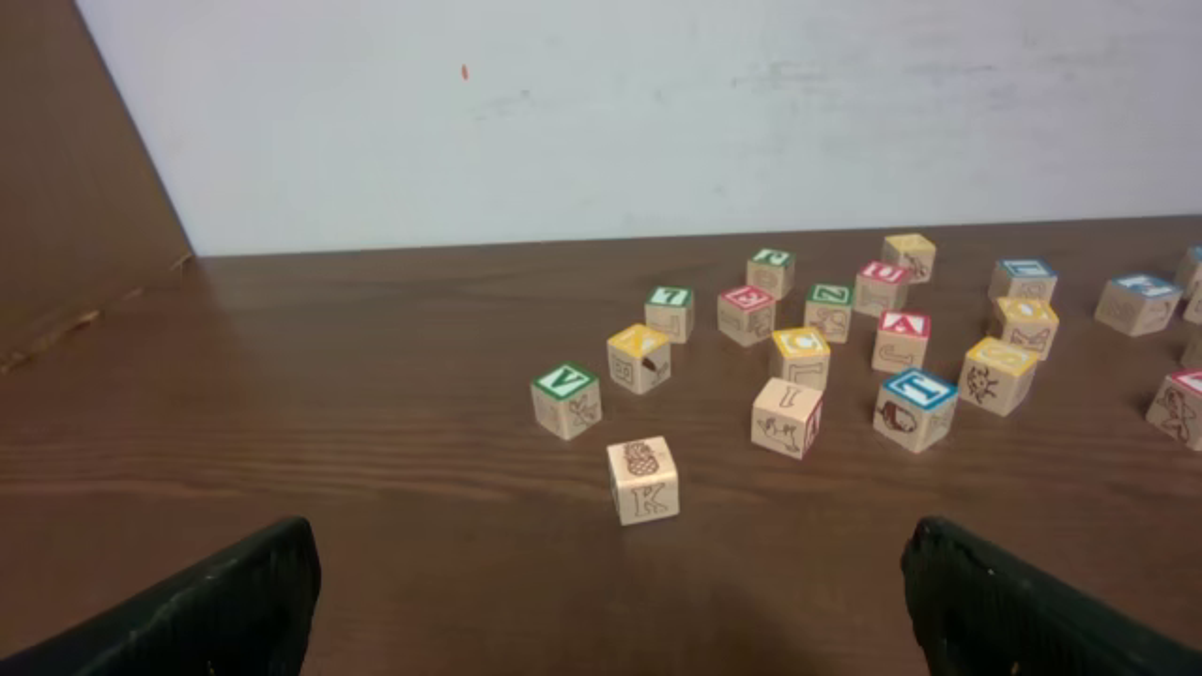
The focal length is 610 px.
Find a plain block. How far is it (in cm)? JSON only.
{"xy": [641, 477], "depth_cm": 29.2}
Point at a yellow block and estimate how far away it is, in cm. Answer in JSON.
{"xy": [639, 353], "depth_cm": 38.2}
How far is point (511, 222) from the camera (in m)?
0.627
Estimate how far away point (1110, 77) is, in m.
0.507
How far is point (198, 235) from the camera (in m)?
0.672
